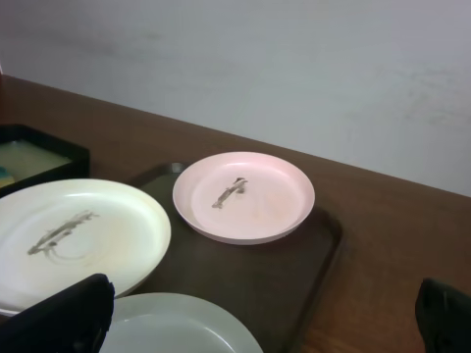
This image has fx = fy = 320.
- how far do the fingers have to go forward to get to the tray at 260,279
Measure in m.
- 0.185 metres ahead.
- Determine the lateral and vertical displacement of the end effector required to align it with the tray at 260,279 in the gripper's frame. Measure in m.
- Move 0.004 metres to the left and 0.166 metres down.
